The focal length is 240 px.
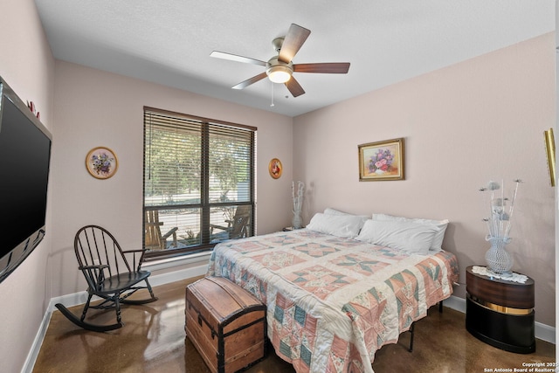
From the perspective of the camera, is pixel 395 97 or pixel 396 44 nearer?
pixel 396 44

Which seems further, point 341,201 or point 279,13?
point 341,201

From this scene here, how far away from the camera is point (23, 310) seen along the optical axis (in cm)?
163

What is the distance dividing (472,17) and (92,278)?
4.04 meters

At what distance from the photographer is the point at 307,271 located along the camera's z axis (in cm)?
198

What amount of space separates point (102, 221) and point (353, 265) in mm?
2889

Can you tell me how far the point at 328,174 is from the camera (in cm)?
409

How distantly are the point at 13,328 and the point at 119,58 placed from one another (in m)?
2.52

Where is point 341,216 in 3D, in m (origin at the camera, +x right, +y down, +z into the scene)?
(0.91, 0.43, 3.47)

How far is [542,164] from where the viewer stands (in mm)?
2150

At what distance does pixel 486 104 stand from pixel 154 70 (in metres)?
3.72

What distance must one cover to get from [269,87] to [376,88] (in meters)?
1.51

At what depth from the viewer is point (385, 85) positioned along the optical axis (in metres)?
3.24

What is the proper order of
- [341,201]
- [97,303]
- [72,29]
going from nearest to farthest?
[72,29]
[97,303]
[341,201]

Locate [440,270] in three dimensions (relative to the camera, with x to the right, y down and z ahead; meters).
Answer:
(1.57, 0.82, 2.31)

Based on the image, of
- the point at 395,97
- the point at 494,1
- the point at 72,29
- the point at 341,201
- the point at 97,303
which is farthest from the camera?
the point at 341,201

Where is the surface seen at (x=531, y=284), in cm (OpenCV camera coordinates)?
(206, 80, 193)

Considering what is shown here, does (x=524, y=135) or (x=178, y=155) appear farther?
(x=178, y=155)

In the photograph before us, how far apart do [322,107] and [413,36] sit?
6.66 feet

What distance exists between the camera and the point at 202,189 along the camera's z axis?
3684 millimetres

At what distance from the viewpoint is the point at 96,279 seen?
2.36 m

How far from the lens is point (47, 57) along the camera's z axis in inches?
89.2

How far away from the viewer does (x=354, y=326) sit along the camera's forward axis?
54.6 inches
